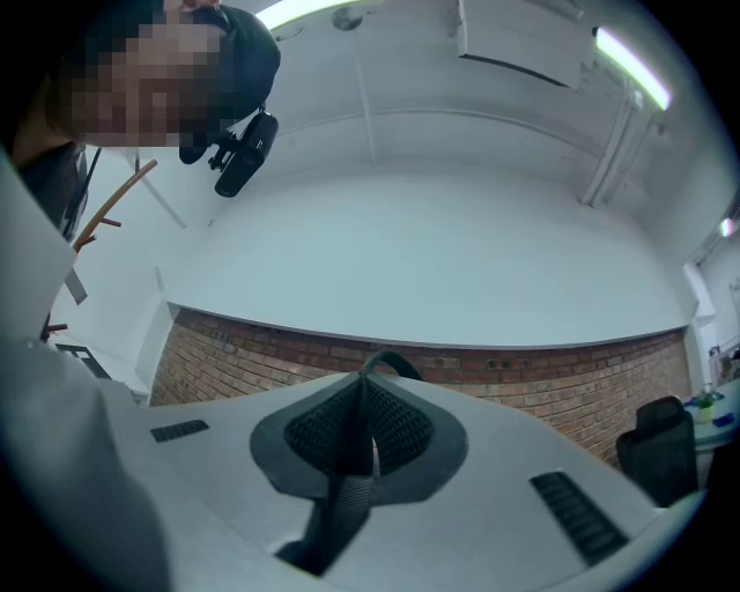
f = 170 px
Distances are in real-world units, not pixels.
Going straight from the spot at pixel 446,342 to the spot at pixel 313,198 covers 134.5 centimetres.
The camera depth at the spot at pixel 272,354 is 81.7 centimetres.
The segment joining the spot at pixel 364,215 and the spot at pixel 251,249 has a length of 81.6 centimetres.
The distance from the camera to the spot at pixel 313,198 comes out to 126.6 centimetres.
Measured from the camera, the spot at pixel 364,215 is 104.5 centimetres away.
Along the camera's viewing axis, the spot at pixel 263,236 is 112.8 centimetres out.
The estimated depth of the spot at pixel 251,249 from the camera is 108.3 centimetres.
Seen from the camera, the spot at pixel 446,342 lies at a depth of 60.8 centimetres.
